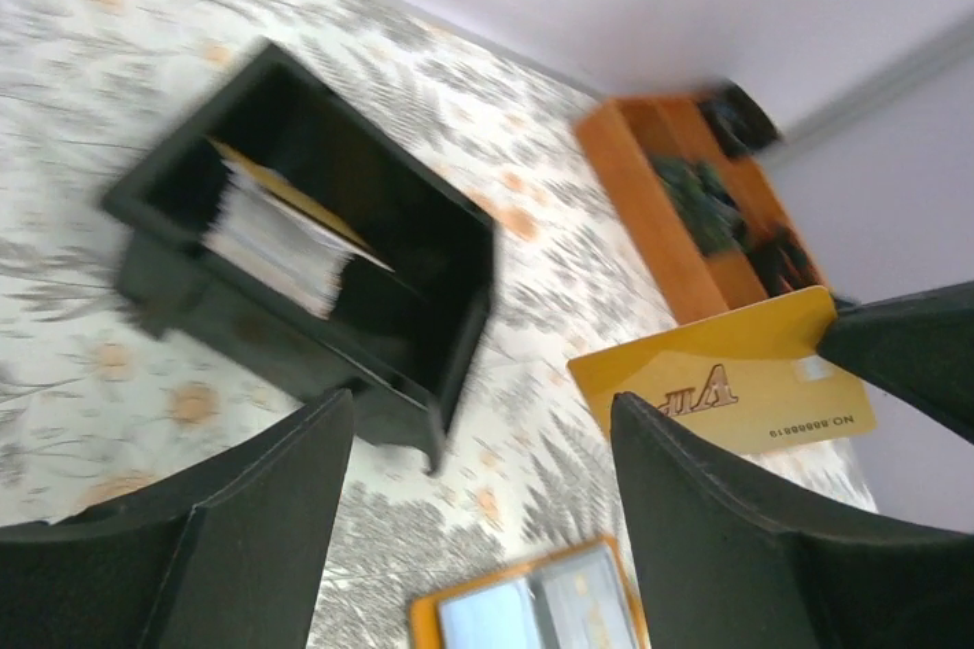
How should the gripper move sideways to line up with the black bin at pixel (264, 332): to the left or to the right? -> Left.
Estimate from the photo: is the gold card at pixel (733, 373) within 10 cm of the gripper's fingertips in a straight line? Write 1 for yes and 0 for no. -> 1
